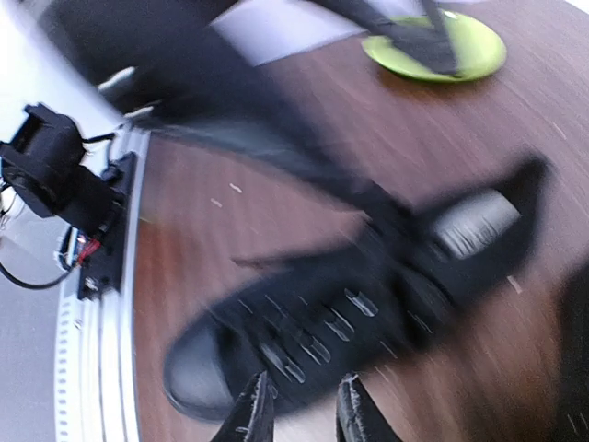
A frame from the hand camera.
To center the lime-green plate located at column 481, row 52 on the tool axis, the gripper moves 19 centimetres right and 14 centimetres up.
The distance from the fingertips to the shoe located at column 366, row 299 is 6 centimetres.
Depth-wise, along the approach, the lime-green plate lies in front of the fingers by 25 centimetres.
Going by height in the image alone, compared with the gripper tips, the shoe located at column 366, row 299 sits higher.
